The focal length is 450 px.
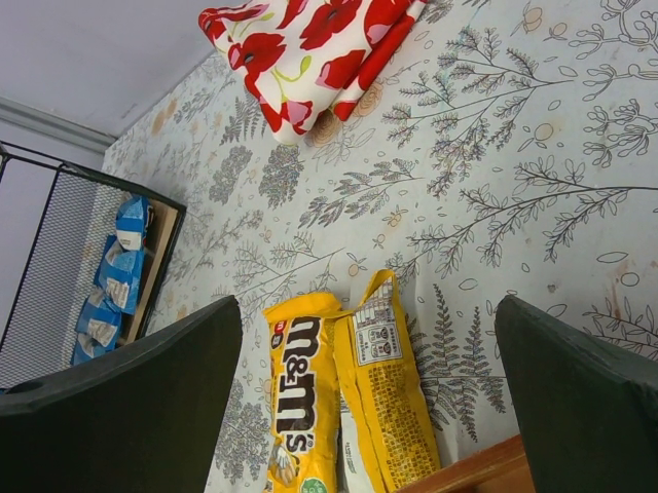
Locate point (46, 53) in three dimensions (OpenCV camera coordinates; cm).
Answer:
(-37.7, -25.9, 63.3)

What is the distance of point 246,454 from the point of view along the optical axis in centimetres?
31.7

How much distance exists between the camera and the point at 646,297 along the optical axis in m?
0.157

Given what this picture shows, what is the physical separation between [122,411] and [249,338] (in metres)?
0.271

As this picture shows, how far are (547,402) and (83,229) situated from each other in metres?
0.857

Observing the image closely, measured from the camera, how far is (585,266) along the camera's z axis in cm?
17.6

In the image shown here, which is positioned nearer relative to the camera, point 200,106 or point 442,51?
point 442,51

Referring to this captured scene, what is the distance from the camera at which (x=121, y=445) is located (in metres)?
0.082

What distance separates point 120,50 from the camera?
610 millimetres

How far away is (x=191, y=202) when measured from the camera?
1.601 feet

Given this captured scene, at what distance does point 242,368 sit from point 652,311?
276 mm

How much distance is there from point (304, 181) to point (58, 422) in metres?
0.287

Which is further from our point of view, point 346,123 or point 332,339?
point 346,123

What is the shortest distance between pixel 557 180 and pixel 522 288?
52 millimetres

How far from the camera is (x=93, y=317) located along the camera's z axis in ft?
1.647

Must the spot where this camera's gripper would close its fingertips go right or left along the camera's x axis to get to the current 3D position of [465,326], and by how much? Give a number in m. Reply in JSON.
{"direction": "right", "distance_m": 0.054}

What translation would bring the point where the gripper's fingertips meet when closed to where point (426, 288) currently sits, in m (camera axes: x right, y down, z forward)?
(0.039, 0.002, 0.086)

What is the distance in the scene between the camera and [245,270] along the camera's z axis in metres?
0.376

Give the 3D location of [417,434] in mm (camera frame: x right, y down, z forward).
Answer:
(41, 86, 199)

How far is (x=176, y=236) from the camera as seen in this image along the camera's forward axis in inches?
19.41

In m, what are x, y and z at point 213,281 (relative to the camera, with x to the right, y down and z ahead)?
(-0.103, 0.032, 0.413)

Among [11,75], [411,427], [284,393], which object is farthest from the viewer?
[11,75]

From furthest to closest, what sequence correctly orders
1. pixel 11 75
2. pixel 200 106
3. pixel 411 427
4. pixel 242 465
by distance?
pixel 11 75 → pixel 200 106 → pixel 242 465 → pixel 411 427

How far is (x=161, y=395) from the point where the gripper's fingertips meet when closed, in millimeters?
72

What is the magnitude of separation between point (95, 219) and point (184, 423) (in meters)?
0.745

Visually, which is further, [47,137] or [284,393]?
[47,137]

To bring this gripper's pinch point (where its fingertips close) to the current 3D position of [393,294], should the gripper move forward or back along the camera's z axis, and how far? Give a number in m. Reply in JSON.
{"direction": "forward", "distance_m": 0.077}
